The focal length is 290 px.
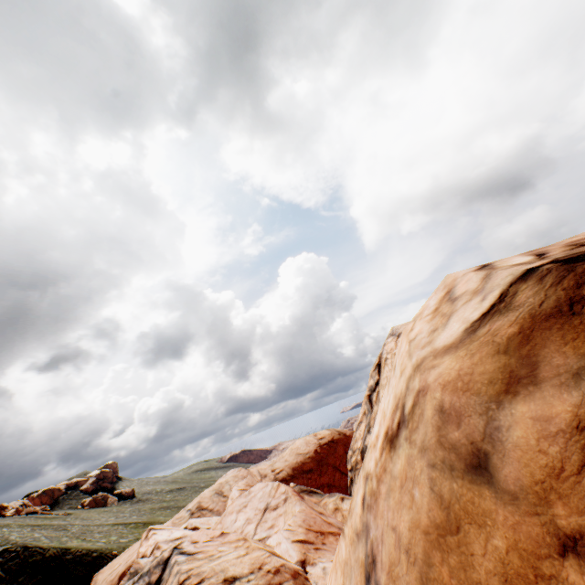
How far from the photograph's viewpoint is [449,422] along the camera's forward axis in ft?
5.24

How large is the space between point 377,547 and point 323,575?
1045 cm

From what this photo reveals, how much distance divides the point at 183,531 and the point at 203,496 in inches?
506

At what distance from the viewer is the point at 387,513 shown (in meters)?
2.18

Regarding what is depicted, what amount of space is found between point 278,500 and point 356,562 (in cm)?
1541

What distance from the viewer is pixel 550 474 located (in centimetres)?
117

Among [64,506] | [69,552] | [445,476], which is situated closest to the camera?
[445,476]

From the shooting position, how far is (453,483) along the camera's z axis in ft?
4.99

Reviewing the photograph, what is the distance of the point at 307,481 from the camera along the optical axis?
25.3 m

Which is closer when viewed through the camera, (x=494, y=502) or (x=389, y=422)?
(x=494, y=502)

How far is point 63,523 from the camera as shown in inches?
2267

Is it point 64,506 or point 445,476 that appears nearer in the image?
point 445,476

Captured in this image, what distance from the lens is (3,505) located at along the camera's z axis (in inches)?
2586

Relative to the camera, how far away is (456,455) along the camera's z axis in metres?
1.53

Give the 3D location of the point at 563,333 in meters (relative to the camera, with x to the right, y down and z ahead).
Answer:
(1.22, 0.18, 1.31)

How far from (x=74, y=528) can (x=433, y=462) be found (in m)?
79.4

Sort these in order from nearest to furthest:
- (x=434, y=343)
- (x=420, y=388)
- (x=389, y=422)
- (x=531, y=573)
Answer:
1. (x=531, y=573)
2. (x=420, y=388)
3. (x=434, y=343)
4. (x=389, y=422)

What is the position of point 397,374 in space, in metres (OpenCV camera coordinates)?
(0.99, 0.77, 2.76)

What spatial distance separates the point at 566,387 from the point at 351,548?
113 inches

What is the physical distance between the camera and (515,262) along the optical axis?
229 centimetres

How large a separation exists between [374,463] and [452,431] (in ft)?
4.75

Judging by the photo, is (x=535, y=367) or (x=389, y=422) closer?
(x=535, y=367)

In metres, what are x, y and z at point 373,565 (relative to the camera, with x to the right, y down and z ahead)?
(0.64, 2.15, 2.31)
